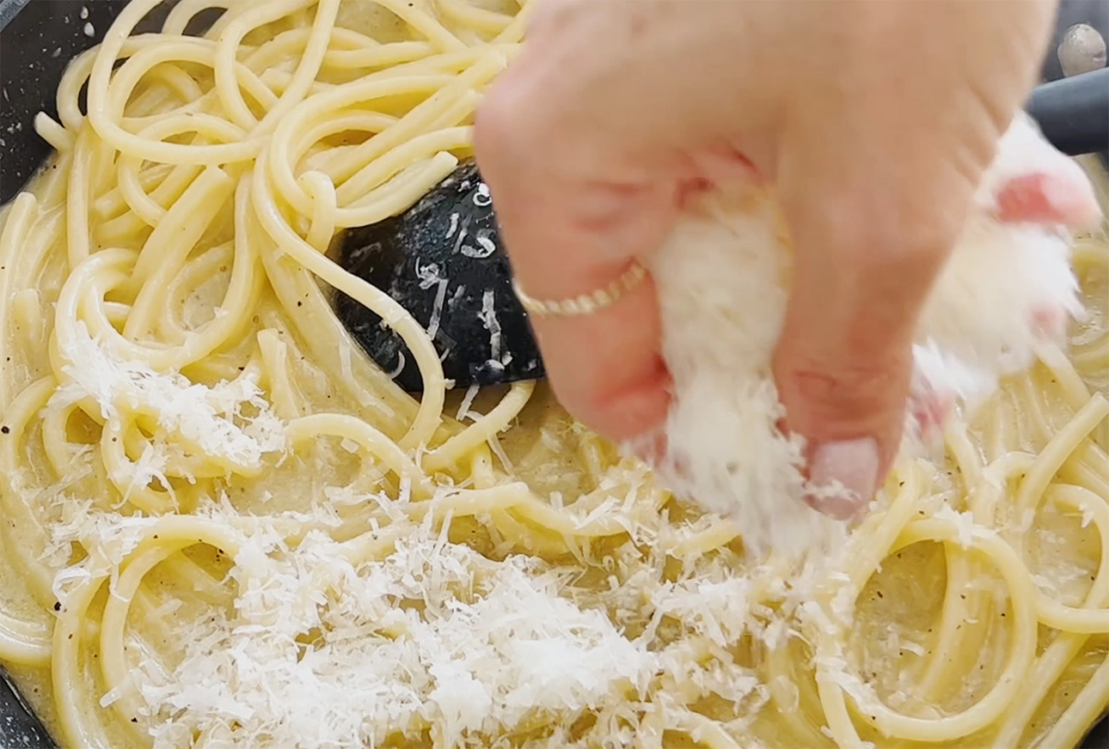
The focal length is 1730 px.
- please estimate depth for the black silicone spatula @ 444,289
I need it in centimeters. Leave out the unit.
= 36
- Range to the ring band, in centimeters? Leave out the unit.
= 23
